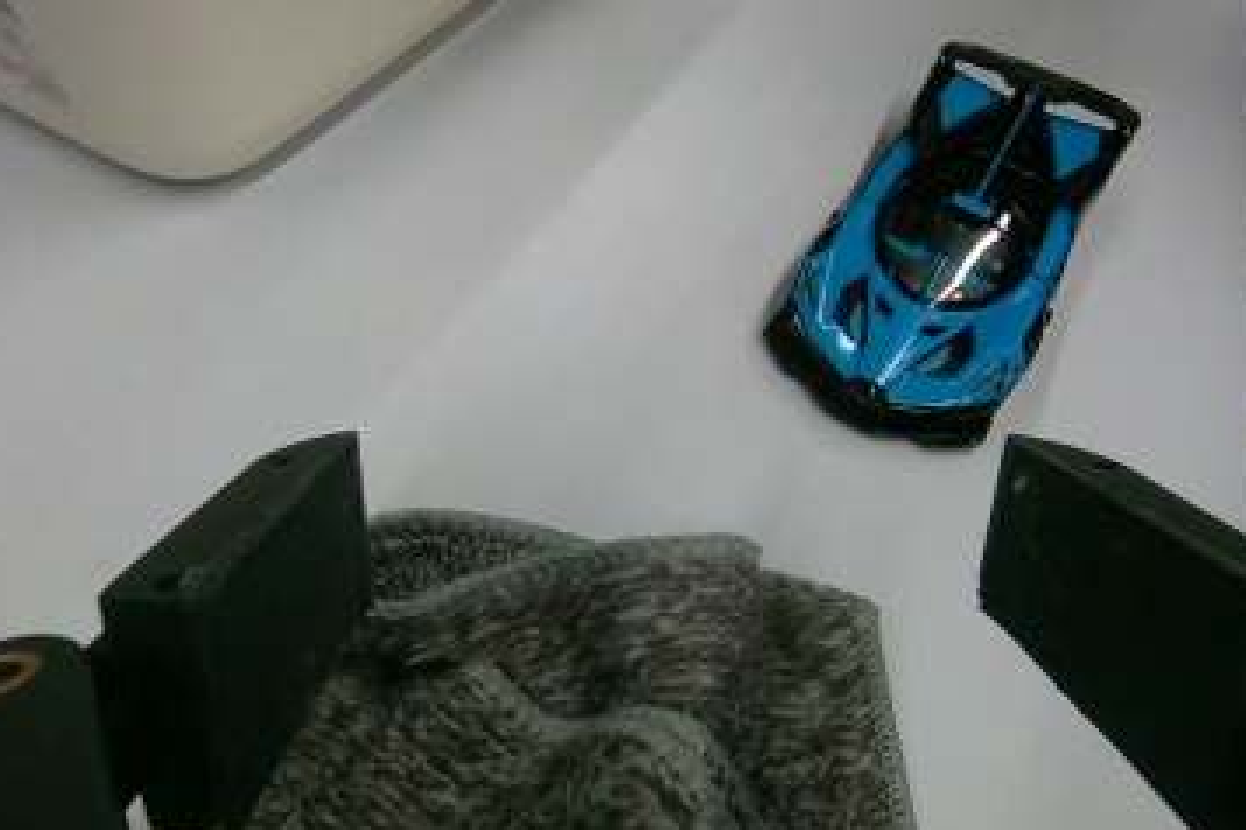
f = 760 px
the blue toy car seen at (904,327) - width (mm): 65
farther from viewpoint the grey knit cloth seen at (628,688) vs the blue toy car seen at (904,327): blue toy car
